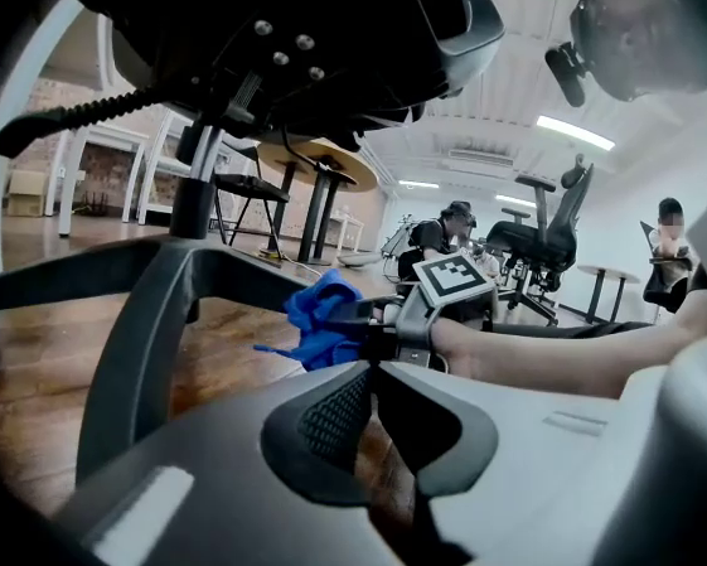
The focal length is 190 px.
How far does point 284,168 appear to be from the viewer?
1430 millimetres

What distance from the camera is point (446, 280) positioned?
0.170 metres

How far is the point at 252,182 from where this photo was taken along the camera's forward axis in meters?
0.767

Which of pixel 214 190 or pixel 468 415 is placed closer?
pixel 468 415

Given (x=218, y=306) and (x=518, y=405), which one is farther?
(x=218, y=306)

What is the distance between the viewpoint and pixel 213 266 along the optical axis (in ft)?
0.658

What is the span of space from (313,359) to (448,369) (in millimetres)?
134

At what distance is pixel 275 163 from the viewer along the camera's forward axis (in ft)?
4.350

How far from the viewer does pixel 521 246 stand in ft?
2.879

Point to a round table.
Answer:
(323, 167)

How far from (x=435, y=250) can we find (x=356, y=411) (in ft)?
4.475

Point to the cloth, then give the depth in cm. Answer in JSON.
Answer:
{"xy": [318, 328], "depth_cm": 22.0}

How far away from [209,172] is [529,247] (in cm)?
137.3

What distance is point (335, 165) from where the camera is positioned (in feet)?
3.970

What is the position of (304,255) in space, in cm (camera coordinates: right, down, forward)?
(-34.3, -19.0, 129.7)

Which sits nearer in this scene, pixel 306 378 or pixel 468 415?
pixel 468 415

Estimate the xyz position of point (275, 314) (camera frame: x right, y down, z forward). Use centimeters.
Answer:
(-18.9, 7.7, 44.6)

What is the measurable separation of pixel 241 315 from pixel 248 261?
0.233m

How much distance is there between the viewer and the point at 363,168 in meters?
1.156
